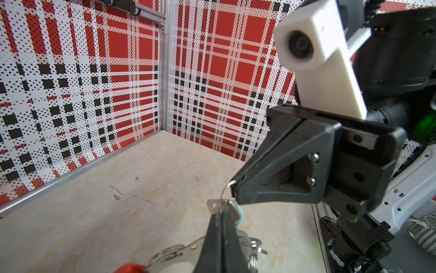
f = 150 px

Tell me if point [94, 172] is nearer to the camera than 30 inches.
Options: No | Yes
Yes

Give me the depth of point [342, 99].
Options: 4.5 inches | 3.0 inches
4.5 inches

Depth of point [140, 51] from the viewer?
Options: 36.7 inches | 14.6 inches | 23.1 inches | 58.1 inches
23.1 inches

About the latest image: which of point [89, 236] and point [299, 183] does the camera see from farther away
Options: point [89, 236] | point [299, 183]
point [89, 236]

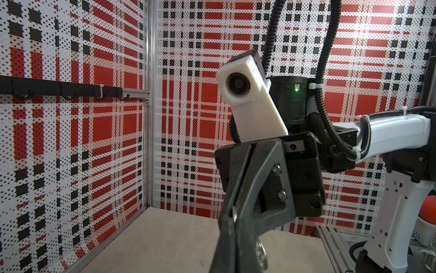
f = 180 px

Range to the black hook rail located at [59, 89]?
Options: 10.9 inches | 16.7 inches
16.7 inches

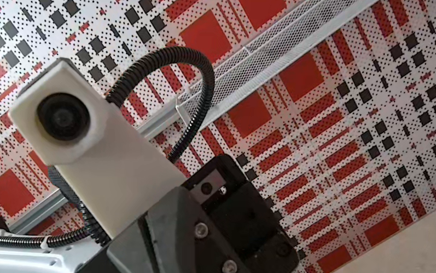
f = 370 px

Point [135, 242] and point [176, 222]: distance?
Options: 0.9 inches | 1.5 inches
0.9 inches

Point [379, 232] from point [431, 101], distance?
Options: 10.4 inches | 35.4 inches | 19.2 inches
10.4 inches

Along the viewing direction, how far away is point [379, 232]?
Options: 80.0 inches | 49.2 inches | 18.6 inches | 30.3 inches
30.3 inches

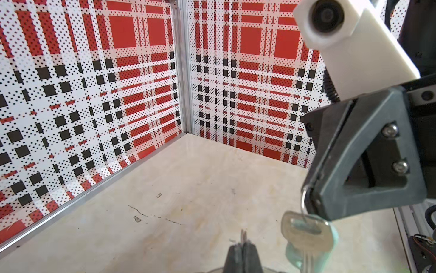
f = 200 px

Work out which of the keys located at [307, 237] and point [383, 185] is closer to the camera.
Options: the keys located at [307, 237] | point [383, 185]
the keys located at [307, 237]

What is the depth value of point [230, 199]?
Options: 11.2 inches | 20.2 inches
20.2 inches

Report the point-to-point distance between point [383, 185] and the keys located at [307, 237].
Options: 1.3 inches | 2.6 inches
2.6 inches

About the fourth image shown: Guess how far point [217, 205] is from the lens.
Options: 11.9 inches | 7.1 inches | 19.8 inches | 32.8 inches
19.8 inches

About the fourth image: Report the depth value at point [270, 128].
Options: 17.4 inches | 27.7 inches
27.7 inches

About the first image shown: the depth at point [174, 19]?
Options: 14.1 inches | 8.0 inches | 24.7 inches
24.7 inches

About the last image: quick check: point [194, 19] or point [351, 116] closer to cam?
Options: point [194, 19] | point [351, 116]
point [351, 116]

